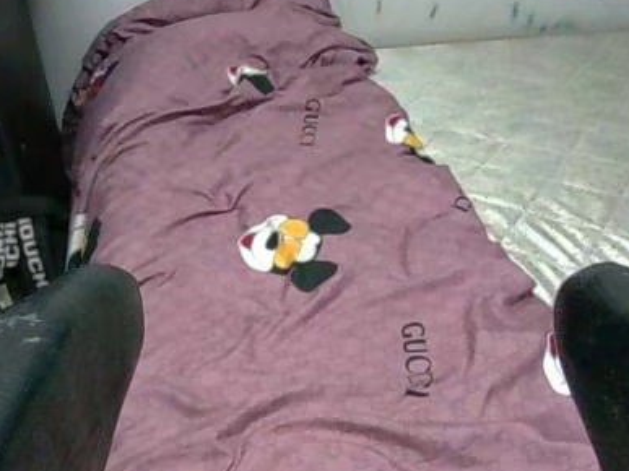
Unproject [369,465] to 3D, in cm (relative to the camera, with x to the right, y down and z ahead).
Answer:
(4.3, 17.8, 50.4)

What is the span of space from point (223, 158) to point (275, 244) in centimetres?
21.4

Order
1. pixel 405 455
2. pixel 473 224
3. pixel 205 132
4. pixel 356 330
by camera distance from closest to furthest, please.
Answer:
1. pixel 405 455
2. pixel 356 330
3. pixel 473 224
4. pixel 205 132

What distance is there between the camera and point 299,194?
84.1 centimetres

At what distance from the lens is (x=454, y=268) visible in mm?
705

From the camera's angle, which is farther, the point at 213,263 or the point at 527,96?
the point at 527,96

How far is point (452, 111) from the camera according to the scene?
43.97 inches

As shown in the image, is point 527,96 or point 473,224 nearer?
point 473,224

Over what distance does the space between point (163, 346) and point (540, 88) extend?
88.6cm

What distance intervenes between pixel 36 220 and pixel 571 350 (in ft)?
3.405

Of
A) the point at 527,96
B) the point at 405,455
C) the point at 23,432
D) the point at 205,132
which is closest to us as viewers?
the point at 23,432

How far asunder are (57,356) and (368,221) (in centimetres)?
72.8

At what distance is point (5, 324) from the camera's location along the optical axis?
0.074m

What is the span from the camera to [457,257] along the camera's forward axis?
72.3 cm

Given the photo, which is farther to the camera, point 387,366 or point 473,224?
point 473,224

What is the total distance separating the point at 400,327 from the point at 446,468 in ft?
0.538

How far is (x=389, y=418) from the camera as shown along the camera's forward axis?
53.8cm

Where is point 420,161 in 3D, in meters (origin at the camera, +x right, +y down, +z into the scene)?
(0.146, -0.101, 0.920)

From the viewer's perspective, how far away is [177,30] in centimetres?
116.2

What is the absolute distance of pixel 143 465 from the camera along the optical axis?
521 mm

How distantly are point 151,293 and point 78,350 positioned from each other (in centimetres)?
63.8

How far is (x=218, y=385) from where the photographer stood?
58.0cm

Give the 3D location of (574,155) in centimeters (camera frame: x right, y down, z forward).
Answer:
(38.4, -11.8, 98.0)
